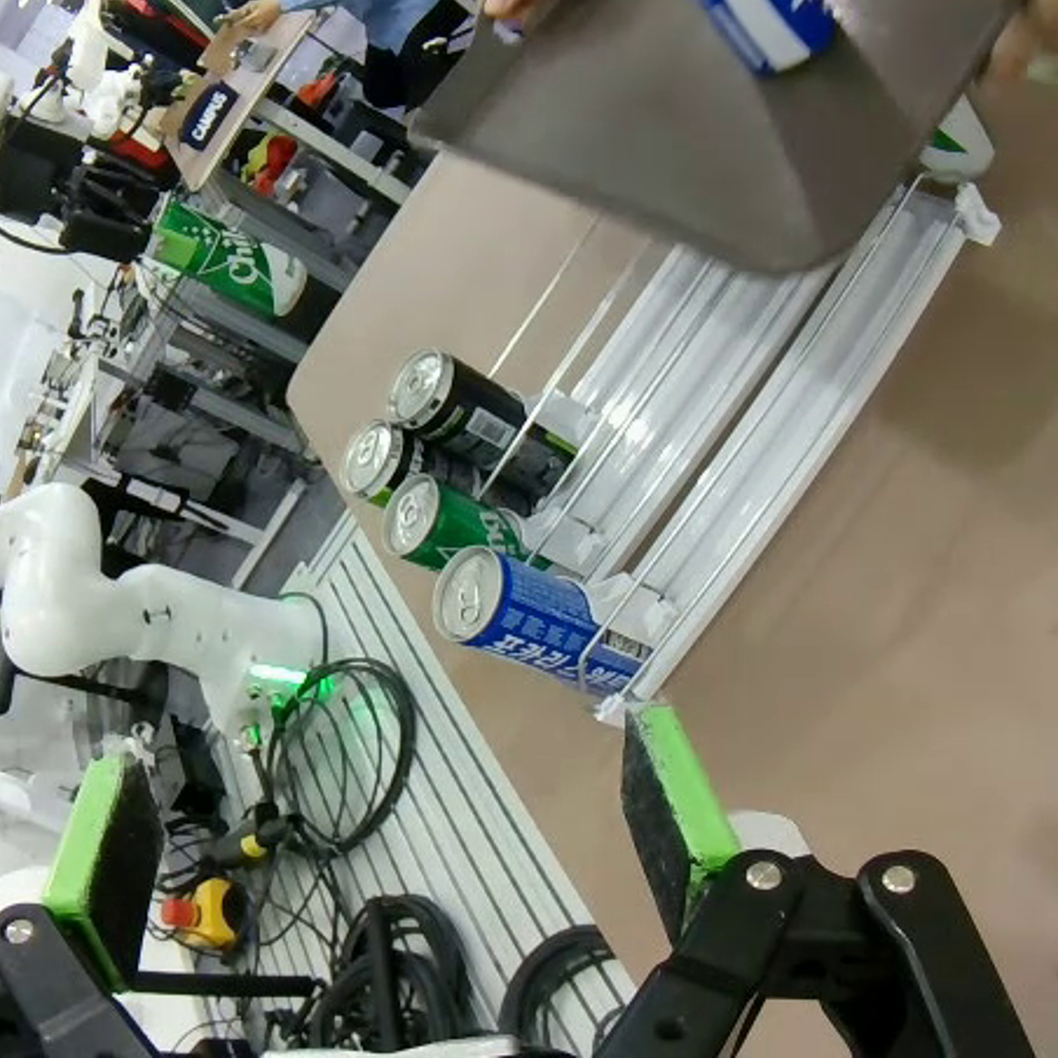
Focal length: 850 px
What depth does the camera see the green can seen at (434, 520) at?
48.1 cm.
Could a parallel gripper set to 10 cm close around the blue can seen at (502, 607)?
Yes.
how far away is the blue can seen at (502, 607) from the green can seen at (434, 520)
8.3 cm.
